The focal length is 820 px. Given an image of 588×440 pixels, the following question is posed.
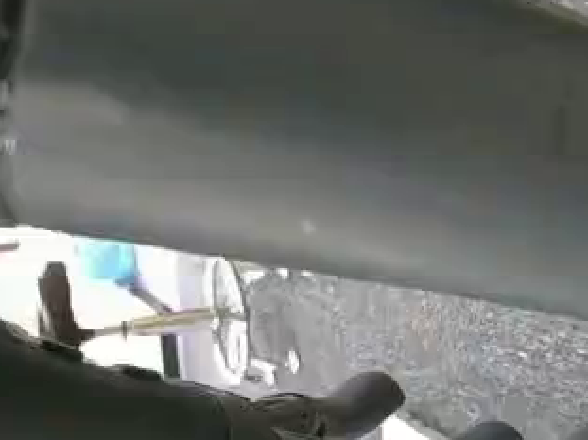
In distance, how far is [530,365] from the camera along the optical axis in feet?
3.171

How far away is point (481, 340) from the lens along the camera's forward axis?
1060 millimetres

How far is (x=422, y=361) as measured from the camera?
1.209 m

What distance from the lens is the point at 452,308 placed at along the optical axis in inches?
43.91

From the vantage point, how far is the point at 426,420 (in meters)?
1.226

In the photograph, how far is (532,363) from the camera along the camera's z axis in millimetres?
966

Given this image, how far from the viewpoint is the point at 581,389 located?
0.886m
